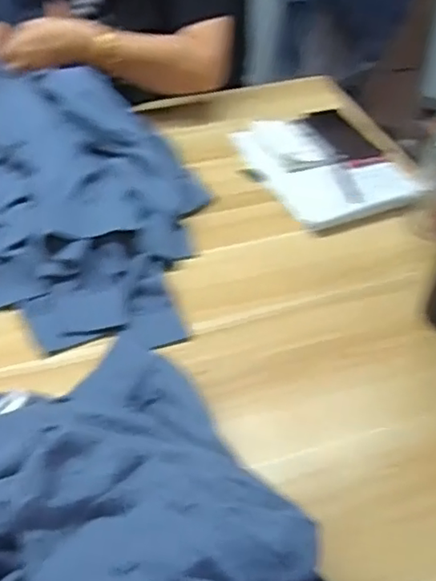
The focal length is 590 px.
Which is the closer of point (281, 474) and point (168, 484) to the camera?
point (168, 484)

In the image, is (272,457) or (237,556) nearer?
(237,556)

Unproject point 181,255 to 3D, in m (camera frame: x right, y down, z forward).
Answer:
(-0.049, -0.041, 0.810)

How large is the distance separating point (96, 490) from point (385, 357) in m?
0.387

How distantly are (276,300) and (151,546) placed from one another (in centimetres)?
41.2

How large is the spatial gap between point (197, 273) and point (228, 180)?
0.215m

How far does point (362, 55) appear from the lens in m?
2.336

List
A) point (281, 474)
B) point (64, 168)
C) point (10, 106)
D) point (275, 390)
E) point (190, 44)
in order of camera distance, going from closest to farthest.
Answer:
point (281, 474), point (275, 390), point (64, 168), point (10, 106), point (190, 44)

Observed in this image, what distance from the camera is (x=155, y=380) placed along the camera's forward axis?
2.062ft

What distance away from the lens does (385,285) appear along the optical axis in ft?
2.554

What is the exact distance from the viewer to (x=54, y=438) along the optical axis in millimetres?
487

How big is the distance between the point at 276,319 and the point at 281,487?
251mm

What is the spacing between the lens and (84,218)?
790 millimetres

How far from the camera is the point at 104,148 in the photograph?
0.891 metres

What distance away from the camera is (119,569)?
0.416m

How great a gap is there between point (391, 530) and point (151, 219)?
496mm

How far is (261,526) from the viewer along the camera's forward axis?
0.442 meters

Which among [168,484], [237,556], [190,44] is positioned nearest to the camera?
[237,556]

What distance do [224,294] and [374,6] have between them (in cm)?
181.4

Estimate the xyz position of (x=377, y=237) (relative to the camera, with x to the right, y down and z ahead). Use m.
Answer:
(0.221, -0.066, 0.844)

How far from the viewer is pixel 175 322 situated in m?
0.730

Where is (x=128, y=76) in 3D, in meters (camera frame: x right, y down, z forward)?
(-0.145, -0.333, 1.026)

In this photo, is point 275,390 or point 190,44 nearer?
point 275,390
